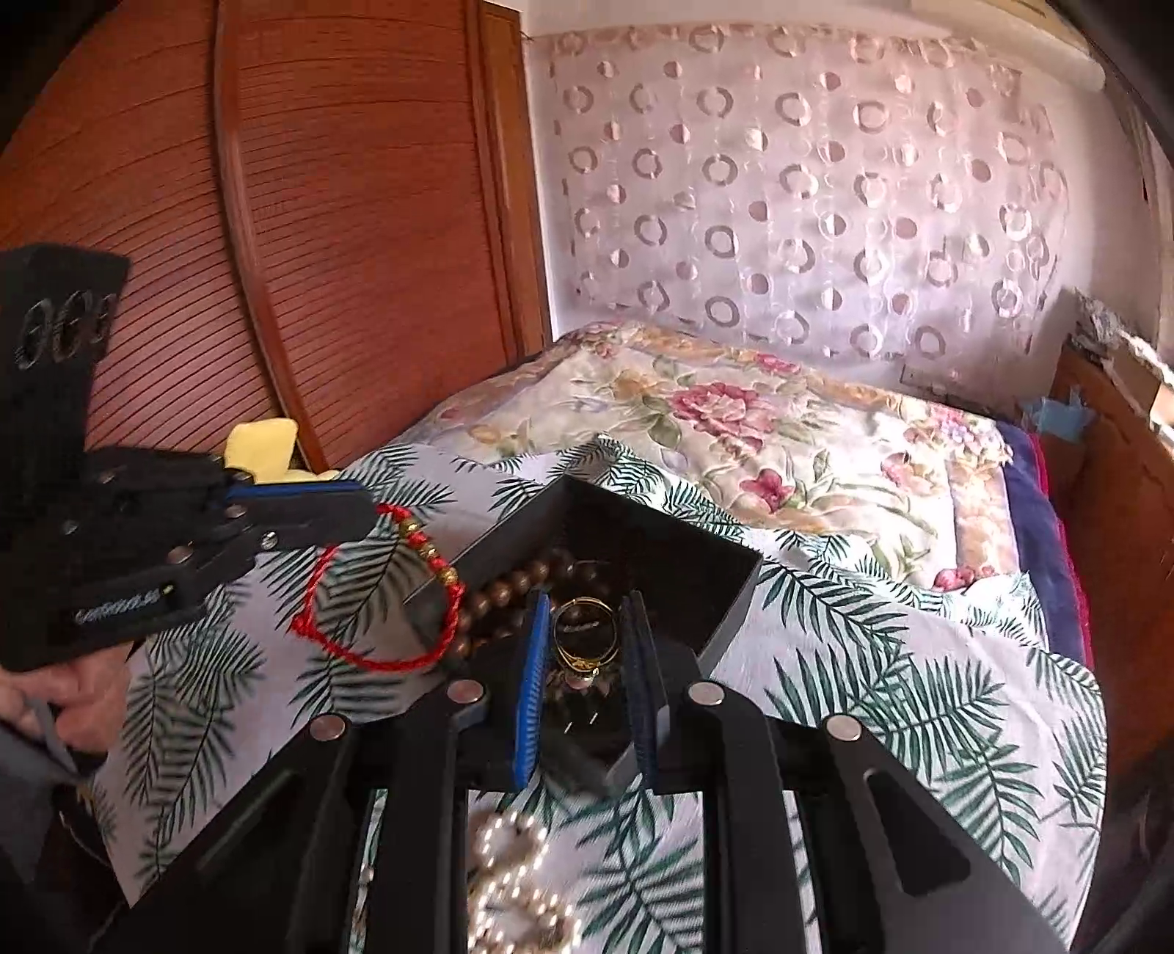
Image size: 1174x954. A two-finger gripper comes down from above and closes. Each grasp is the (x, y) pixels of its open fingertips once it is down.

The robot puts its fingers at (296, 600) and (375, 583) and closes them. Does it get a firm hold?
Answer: Yes

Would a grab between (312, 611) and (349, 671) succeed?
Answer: No

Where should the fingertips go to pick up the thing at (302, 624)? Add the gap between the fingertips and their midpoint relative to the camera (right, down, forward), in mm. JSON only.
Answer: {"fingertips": [[305, 641], [340, 613]], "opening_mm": 29, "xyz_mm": [-154, 77, 225]}

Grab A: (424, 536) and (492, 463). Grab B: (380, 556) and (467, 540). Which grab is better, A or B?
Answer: B

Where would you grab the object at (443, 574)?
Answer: [[376, 613], [456, 520]]

